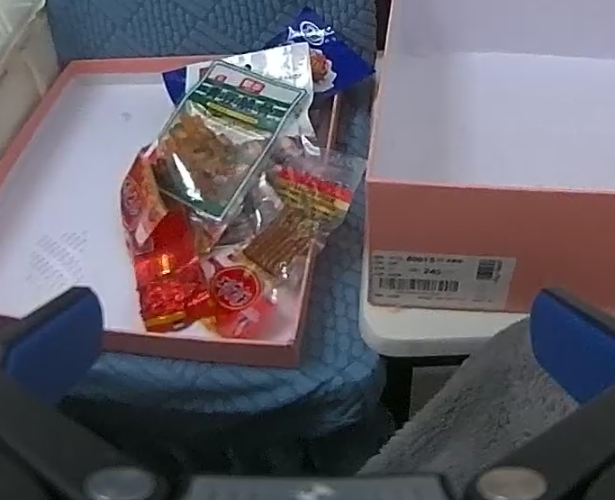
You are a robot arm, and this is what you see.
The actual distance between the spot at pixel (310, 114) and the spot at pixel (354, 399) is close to 29 cm.
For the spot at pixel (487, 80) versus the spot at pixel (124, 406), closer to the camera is the spot at pixel (124, 406).
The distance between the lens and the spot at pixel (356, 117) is 62 cm.
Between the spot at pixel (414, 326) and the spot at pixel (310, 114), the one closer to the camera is the spot at pixel (414, 326).
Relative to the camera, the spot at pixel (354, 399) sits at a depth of 46 cm.
